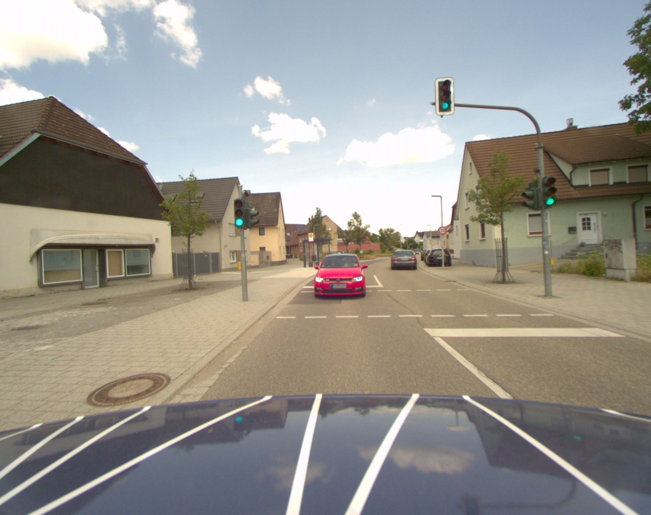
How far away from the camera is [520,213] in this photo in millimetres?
18817

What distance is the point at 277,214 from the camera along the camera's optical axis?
1507 inches

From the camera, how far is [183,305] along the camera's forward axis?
9.24 m

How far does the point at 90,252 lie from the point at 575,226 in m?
28.4

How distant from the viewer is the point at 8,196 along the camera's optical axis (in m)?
11.6

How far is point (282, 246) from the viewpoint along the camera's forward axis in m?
39.9

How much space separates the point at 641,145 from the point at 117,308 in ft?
97.3

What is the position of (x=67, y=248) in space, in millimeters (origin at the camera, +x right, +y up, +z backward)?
(-12512, 437, -13555)

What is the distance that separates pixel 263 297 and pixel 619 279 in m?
13.0

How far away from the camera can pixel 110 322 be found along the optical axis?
23.4 ft

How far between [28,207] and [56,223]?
1.22 meters

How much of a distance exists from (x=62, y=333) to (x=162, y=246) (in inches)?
539

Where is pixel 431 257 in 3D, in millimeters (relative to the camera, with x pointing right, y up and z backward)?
(8342, 17, -22825)

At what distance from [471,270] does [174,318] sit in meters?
16.6

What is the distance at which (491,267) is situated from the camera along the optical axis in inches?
765

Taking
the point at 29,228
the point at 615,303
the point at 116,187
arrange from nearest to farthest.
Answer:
the point at 615,303, the point at 29,228, the point at 116,187

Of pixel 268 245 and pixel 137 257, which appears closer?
pixel 137 257

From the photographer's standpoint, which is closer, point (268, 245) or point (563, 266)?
point (563, 266)

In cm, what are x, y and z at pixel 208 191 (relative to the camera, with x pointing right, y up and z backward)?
(-1116, 627, -2685)

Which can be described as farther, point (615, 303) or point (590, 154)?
point (590, 154)

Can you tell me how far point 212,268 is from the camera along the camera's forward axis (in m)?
23.9

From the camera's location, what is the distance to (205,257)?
75.8 feet

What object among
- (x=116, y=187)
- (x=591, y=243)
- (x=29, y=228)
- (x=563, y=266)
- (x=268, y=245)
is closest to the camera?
(x=29, y=228)
